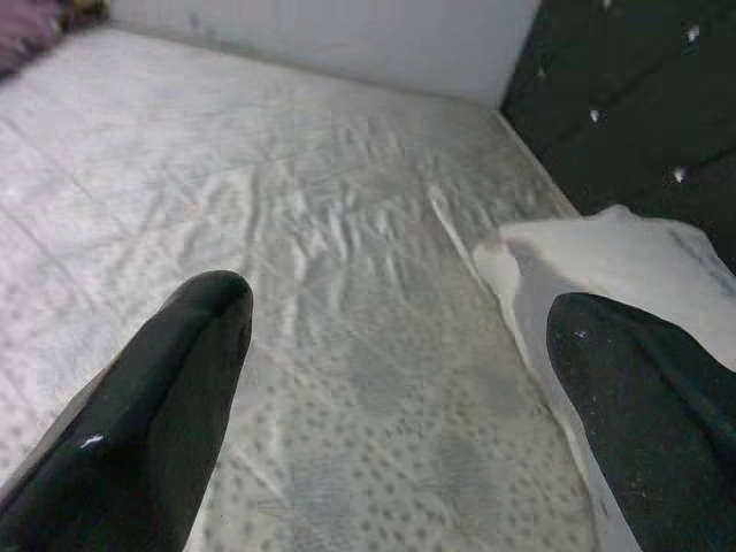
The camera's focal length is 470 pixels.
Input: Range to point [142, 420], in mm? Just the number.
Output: 58
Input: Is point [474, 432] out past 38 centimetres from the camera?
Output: Yes
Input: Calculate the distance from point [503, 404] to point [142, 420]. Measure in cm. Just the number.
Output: 52.7
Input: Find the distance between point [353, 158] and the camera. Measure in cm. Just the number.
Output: 89.7
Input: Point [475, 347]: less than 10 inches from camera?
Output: No
